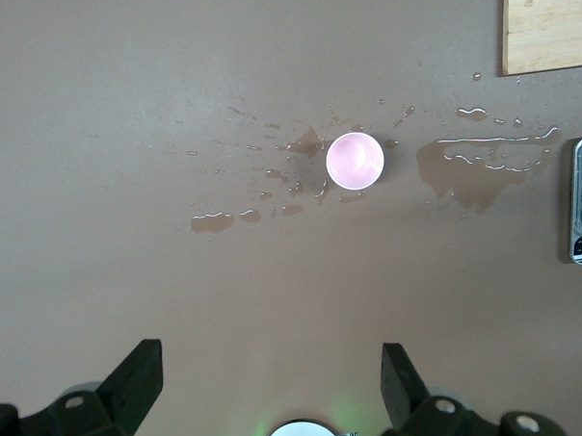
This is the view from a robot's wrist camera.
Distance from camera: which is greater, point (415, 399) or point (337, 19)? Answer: Point (337, 19), it's more distant.
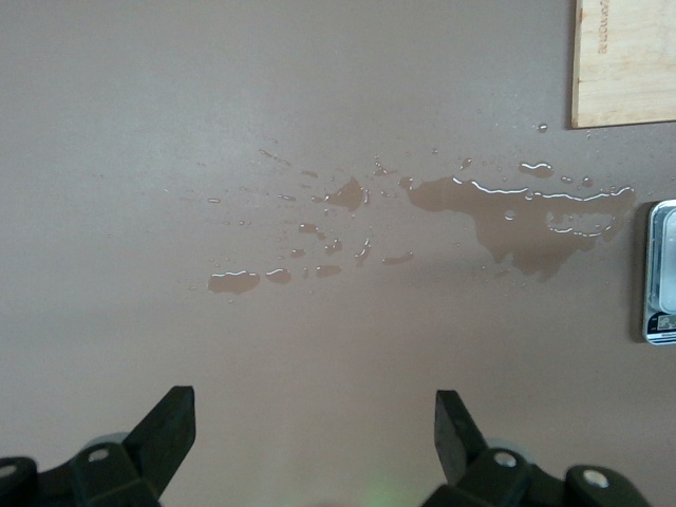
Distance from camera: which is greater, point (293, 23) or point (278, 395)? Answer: Point (278, 395), it's more distant.
